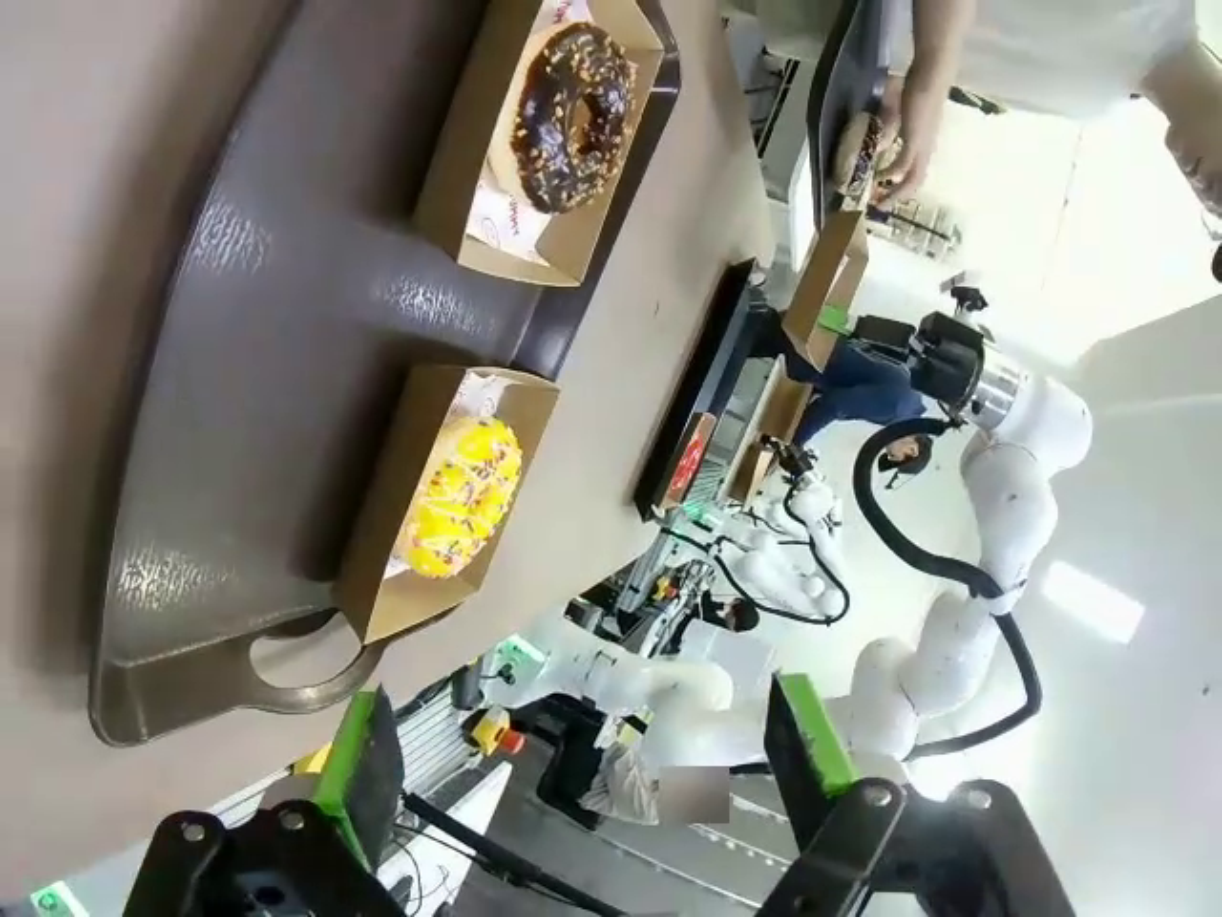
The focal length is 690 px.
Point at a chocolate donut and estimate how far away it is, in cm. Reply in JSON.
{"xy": [566, 132], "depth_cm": 28.3}
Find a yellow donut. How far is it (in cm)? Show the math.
Position in the image: (472, 472)
Endpoints: (430, 578), (495, 419)
Apparent size = √((495 − 430)² + (578 − 419)²) = 172 px
Physical size ≈ 9.5 cm
Depth = focal length × physical size ÷ apparent size = 690 × 9.5 ÷ 172 = 38.1 cm
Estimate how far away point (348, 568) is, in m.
0.330
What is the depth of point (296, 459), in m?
0.276
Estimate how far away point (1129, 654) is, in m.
2.211
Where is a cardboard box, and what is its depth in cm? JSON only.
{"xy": [527, 411], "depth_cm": 41.9}
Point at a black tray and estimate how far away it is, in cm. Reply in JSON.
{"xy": [308, 297], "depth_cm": 24.1}
